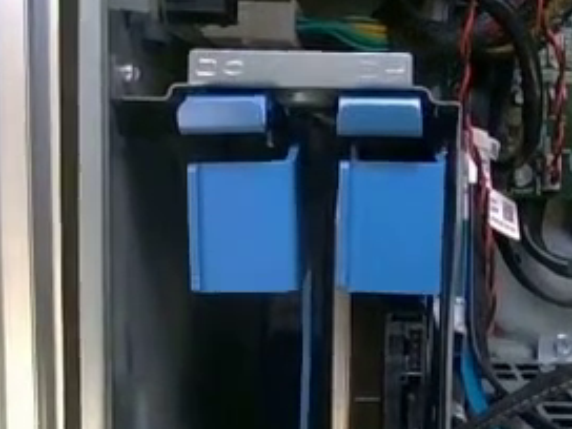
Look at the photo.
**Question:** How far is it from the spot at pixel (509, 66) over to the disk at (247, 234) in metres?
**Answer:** 0.123 meters

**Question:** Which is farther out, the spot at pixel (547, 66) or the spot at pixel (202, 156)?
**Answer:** The spot at pixel (547, 66)

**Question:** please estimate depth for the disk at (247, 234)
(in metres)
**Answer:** 0.168 meters

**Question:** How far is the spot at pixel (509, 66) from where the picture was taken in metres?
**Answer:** 0.252 meters

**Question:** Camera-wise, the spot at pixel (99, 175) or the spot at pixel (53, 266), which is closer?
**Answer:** The spot at pixel (99, 175)

